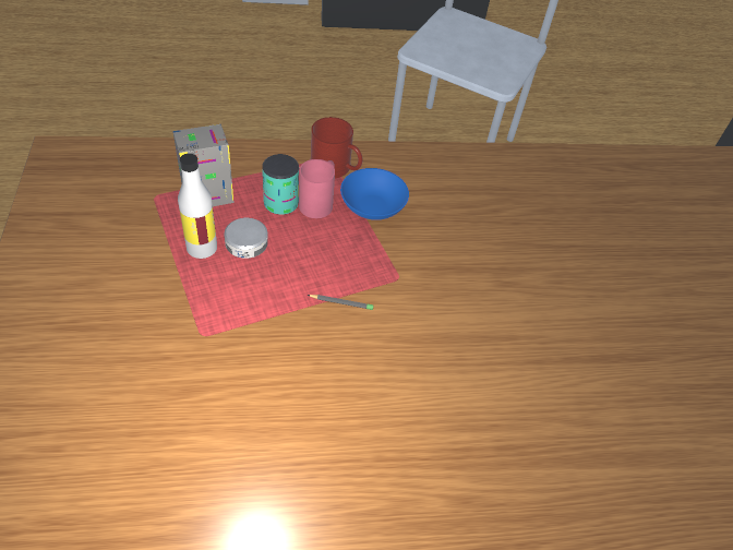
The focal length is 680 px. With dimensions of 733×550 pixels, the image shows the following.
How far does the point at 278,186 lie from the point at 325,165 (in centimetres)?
11.2

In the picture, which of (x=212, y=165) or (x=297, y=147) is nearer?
(x=212, y=165)

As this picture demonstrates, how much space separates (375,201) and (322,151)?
0.518 ft

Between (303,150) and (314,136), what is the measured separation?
12.6 cm

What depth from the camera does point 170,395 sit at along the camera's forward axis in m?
1.152

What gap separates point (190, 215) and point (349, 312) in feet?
1.132

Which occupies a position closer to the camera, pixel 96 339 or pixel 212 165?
pixel 96 339

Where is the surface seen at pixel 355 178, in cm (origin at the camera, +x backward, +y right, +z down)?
(-148.3, -2.5, -21.1)

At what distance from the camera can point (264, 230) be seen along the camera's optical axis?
1.358 m

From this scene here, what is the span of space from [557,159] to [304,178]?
654mm

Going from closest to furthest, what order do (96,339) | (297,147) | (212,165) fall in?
(96,339), (212,165), (297,147)

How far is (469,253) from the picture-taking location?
141.6 cm

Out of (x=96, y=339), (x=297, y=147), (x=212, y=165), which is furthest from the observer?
(x=297, y=147)

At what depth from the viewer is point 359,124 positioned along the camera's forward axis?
2.815 metres

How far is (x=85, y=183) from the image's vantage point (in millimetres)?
1446

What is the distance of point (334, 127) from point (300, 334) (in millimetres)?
518

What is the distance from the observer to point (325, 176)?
143.3 cm

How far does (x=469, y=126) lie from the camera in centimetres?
287.7

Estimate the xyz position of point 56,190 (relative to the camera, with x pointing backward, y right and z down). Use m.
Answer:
(-1.426, -0.646, -0.176)

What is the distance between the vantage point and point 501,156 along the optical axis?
5.329ft

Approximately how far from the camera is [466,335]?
1283mm

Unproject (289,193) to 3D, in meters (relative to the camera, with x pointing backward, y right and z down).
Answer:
(-1.393, -0.157, -0.167)
